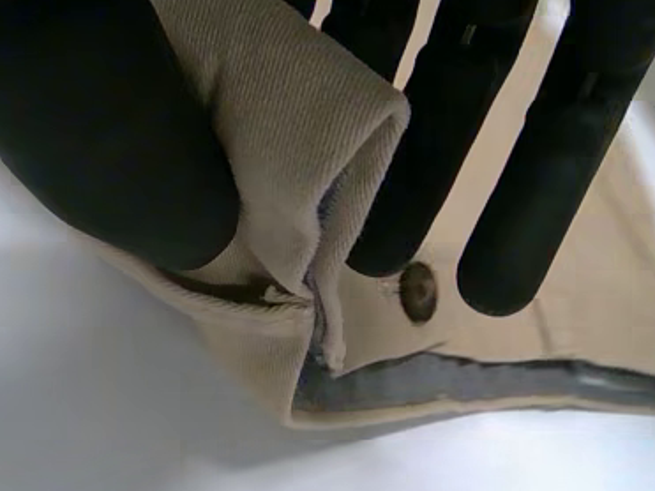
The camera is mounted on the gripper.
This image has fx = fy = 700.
The spot at column 606, row 354 has a depth from the camera of 0.318 metres.
The spot at column 648, row 223 is at a depth of 0.460 metres.
The scene depth at the spot at column 652, row 345 is 0.350 metres.
The camera sees the spot at column 41, row 285 at a depth of 0.162 metres.
Depth comparison of the spot at column 436, row 370 and the spot at column 105, row 287: the farther is the spot at column 436, row 370.
